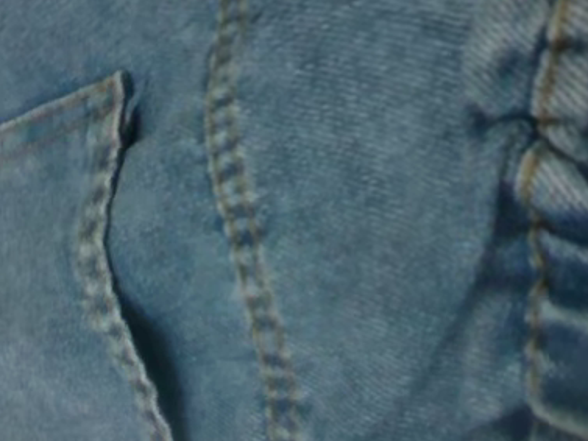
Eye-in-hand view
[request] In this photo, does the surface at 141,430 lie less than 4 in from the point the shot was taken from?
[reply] no
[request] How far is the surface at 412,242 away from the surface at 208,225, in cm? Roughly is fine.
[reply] ~4 cm
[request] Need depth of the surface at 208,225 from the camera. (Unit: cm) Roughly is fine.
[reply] ~16 cm
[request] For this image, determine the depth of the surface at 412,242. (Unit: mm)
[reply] ~135 mm
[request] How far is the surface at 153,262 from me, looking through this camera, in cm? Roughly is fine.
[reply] ~17 cm
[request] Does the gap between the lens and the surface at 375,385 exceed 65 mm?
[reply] yes
